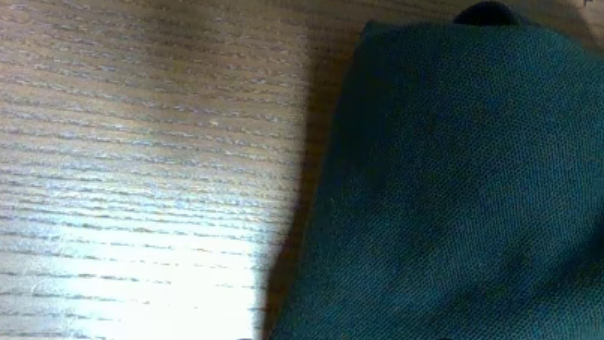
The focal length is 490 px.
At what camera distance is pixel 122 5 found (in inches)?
6.17

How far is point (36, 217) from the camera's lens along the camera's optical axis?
0.531 ft

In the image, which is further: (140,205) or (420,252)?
(140,205)

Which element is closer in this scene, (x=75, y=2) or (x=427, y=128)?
(x=427, y=128)

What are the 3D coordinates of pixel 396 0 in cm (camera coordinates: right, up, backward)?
(3.4, 6.0, -17.4)

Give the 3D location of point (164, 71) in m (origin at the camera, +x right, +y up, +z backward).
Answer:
(-0.044, 0.031, -0.162)

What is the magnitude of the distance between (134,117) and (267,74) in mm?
45

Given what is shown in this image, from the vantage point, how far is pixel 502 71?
12.9 centimetres

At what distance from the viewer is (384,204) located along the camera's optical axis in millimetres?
134

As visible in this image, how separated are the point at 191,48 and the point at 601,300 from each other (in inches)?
5.66

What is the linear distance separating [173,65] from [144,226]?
2.15 inches

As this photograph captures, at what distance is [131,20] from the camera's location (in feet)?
0.518

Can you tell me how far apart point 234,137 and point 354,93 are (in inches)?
1.93

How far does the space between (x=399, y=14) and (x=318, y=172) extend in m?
0.064

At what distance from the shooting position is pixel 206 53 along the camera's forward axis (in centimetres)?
16.4

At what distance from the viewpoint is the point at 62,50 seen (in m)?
0.155

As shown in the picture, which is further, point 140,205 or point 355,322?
point 140,205

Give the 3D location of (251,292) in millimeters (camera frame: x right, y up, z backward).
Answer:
(-18, -46, -181)

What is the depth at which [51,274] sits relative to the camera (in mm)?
165

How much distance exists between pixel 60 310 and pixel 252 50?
0.108 m

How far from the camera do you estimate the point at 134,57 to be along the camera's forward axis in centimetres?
16.0
